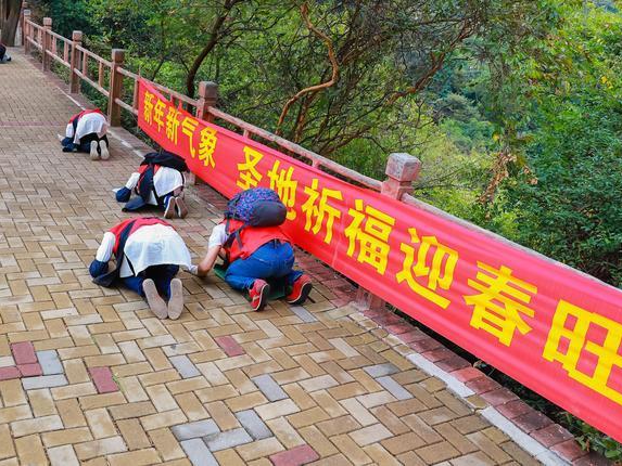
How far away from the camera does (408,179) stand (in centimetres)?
503

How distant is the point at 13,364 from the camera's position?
13.0ft

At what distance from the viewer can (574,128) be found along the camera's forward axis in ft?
20.2

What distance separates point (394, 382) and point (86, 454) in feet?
6.69

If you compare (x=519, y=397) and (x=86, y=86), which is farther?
(x=86, y=86)

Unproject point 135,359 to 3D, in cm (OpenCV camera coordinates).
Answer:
(-113, 81, 421)

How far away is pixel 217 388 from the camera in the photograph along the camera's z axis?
13.2ft

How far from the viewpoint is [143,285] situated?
474 cm

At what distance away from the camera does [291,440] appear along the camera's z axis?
3.63 m

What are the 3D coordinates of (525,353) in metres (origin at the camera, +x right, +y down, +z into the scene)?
(1.31, 0.74, 3.99)

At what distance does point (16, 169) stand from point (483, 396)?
625cm

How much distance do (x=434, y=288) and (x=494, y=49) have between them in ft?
11.7

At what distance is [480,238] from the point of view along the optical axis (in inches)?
169

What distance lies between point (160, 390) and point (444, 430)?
5.67ft

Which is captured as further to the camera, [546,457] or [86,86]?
[86,86]

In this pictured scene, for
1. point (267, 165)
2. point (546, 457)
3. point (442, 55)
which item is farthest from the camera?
point (442, 55)

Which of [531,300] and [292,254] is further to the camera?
[292,254]

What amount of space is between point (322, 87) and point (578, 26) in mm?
3081

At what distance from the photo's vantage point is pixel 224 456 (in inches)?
135

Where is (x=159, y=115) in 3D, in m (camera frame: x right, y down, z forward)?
(-2.15, -1.67, 9.25)

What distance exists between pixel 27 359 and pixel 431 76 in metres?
6.52

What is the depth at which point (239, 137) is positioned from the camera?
7.10 meters

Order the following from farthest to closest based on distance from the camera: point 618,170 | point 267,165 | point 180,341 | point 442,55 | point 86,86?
point 86,86 → point 442,55 → point 267,165 → point 618,170 → point 180,341
